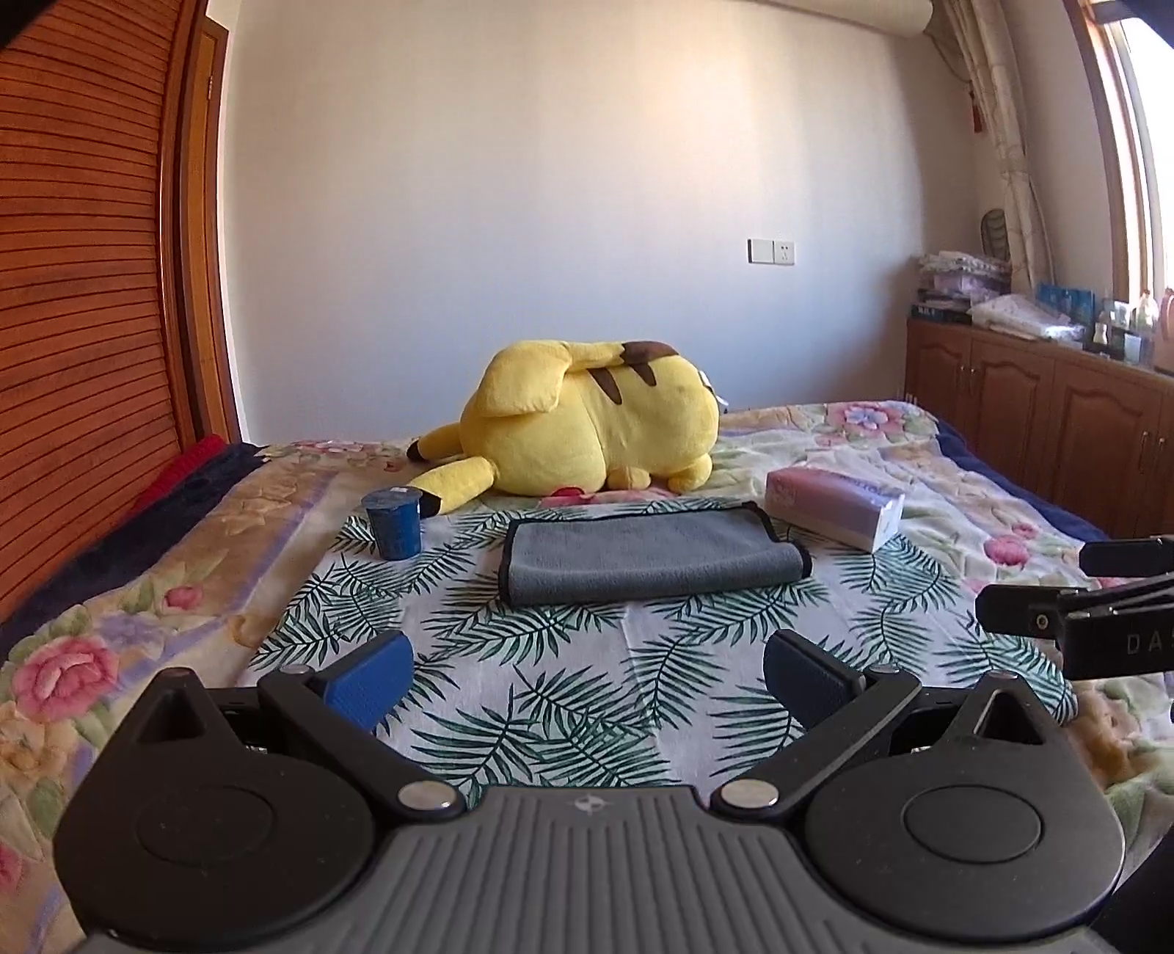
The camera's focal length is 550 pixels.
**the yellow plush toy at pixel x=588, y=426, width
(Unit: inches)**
8.3in.

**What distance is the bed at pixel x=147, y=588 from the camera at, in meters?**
0.434m.

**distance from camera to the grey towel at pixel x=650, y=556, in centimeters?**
52.8cm.

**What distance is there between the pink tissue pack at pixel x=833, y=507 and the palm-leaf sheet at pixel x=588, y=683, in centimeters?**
34.5cm.

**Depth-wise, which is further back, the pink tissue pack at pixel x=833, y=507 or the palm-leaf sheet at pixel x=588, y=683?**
The pink tissue pack.

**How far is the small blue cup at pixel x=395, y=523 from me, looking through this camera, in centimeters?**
53.4cm.

